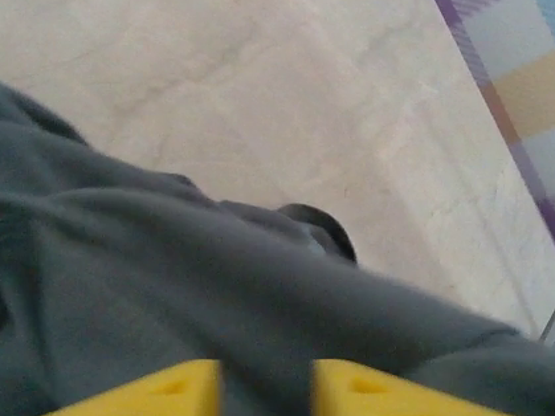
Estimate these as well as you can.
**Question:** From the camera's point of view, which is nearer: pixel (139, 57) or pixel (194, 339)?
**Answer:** Pixel (194, 339).

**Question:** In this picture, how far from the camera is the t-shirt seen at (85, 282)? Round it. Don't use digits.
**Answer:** Eighteen centimetres.

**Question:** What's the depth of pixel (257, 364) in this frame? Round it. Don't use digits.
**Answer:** Seventeen centimetres.

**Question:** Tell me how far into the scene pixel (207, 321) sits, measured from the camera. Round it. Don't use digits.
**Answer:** Seventeen centimetres.

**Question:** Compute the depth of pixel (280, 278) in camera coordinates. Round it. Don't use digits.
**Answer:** Seventeen centimetres.

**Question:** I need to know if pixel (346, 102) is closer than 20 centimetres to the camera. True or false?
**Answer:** False.

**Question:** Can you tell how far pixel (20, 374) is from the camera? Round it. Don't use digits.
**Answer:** Seventeen centimetres.

